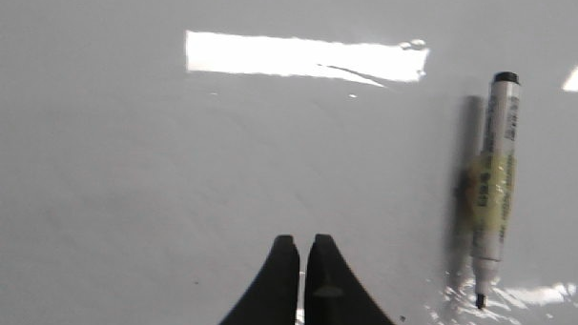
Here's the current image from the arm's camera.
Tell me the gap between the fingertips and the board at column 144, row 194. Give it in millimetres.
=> 120
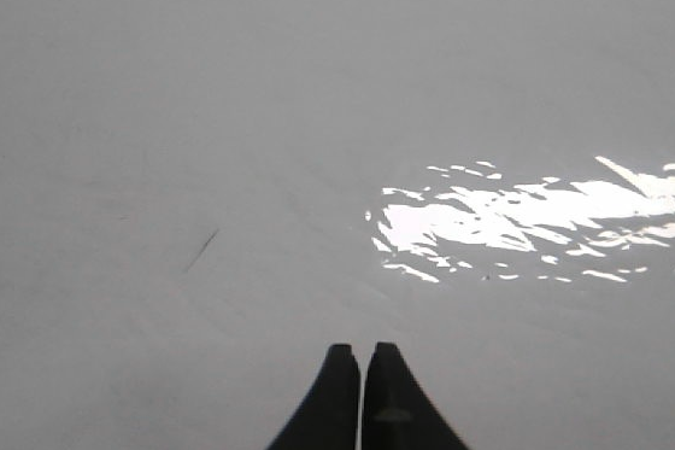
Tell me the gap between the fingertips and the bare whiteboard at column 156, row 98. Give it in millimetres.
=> 148
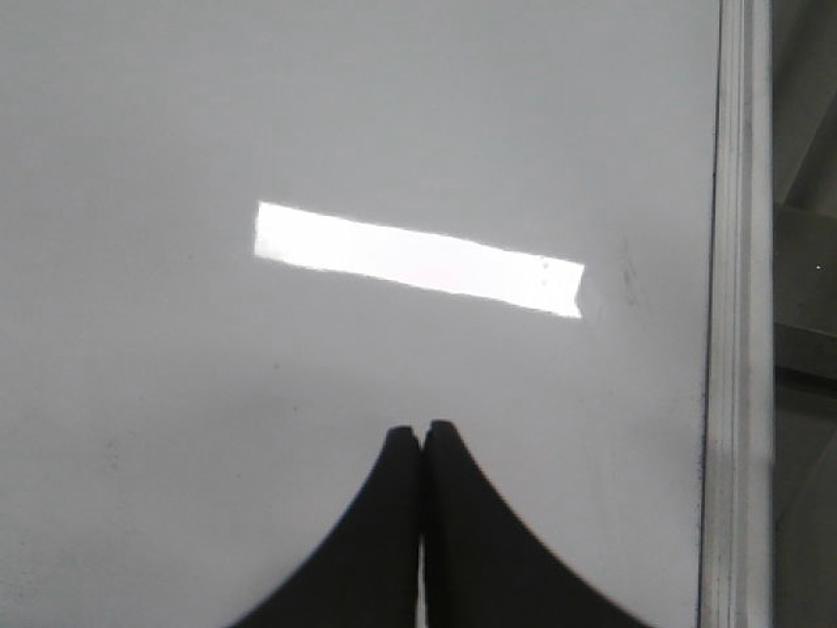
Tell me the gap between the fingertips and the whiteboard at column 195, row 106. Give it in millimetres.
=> 151
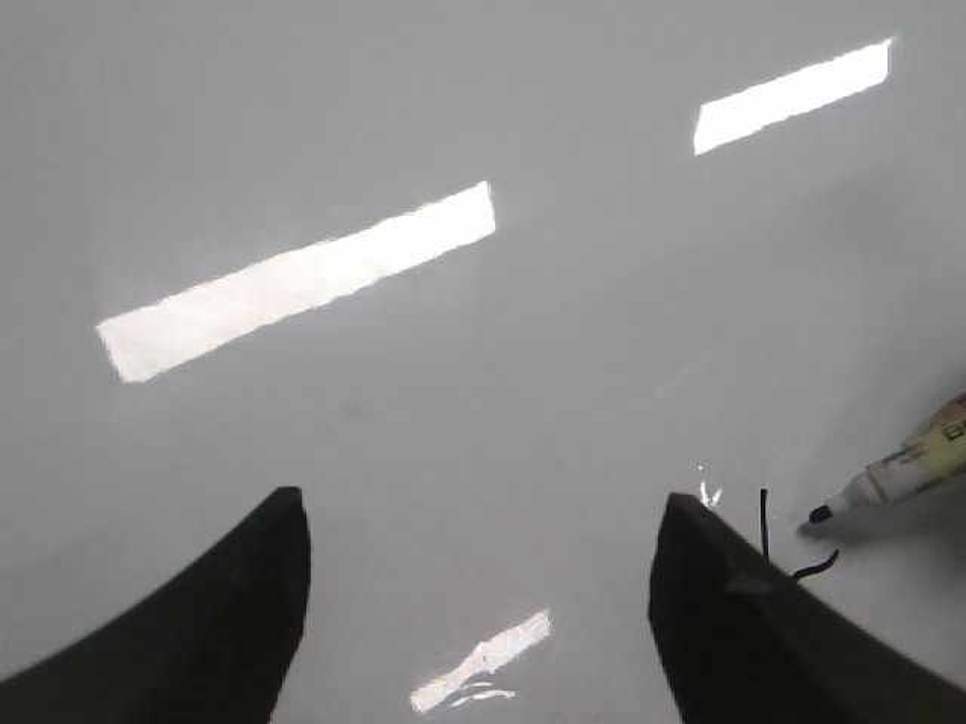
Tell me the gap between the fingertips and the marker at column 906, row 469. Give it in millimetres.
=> 211
